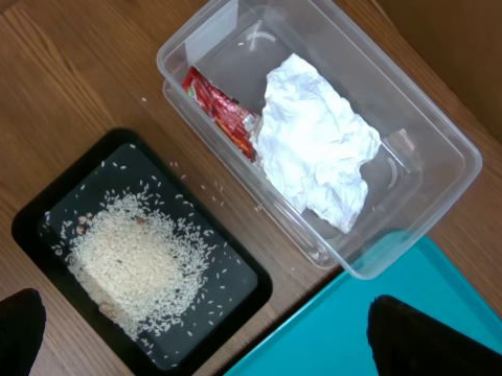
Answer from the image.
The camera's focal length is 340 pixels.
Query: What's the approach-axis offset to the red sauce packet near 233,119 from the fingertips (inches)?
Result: 14.0 in
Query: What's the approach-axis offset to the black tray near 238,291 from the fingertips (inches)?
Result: 10.0 in
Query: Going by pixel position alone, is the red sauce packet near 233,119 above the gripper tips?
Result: Yes
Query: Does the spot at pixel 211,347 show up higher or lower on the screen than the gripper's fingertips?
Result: Lower
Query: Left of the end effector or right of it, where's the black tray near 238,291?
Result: Right
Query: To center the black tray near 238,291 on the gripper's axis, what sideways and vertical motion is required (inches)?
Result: Right by 1.5 in, down by 9.1 in
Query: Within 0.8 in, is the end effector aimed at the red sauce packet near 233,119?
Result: No
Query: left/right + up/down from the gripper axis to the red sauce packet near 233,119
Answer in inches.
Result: Right by 1.2 in, down by 1.5 in
